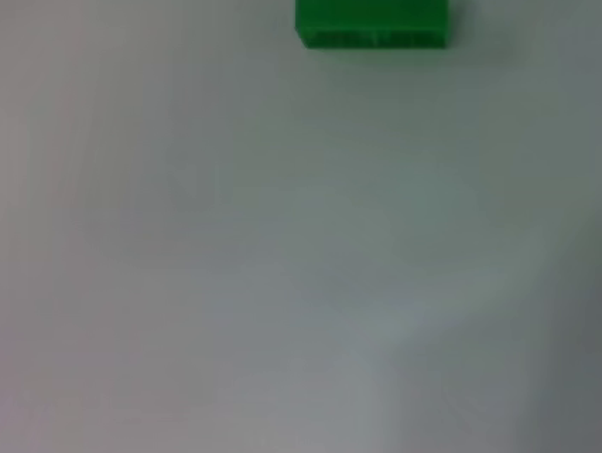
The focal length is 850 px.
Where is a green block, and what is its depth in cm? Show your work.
Pixel: (339, 12)
Endpoints: (296, 9), (448, 9)
Size in pixels = 448 − 296 = 152 px
True size ≈ 3.1 cm
Depth = focal length × true size ÷ size in pixels = 850 × 3.1 ÷ 152 = 17.3 cm
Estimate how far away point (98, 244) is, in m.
0.188
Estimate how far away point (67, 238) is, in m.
0.188
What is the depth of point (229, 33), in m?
0.189
